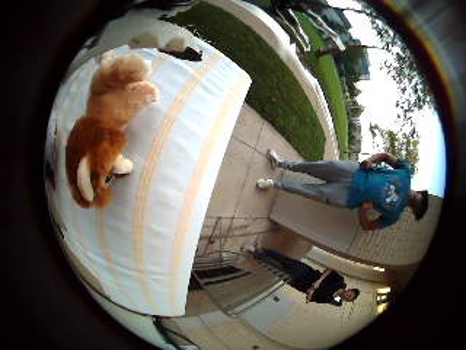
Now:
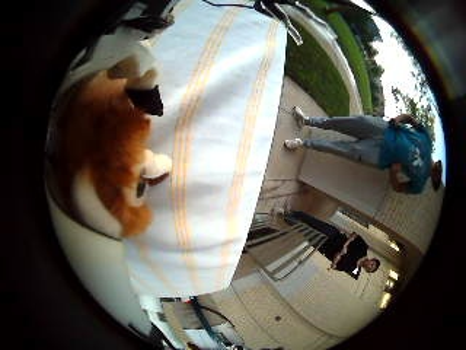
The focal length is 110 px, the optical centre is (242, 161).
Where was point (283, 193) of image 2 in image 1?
[253, 231]
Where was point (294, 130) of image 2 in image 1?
[267, 171]
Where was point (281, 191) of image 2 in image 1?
[252, 229]
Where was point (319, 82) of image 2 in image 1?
[296, 127]
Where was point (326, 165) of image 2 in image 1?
[297, 205]
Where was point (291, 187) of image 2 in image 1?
[263, 225]
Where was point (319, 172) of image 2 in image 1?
[290, 212]
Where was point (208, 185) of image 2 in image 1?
[158, 236]
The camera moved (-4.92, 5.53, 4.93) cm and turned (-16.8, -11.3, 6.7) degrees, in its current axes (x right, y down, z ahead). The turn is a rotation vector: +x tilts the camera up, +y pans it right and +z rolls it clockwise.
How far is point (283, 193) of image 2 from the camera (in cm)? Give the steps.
Same point in image 1: (253, 231)
Lens distortion: too large to triangulate
Depth by eye ≈ 144.6 cm
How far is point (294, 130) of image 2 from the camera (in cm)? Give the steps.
Same point in image 1: (267, 171)
Lens distortion: too large to triangulate
Depth by eye ≈ 123.7 cm
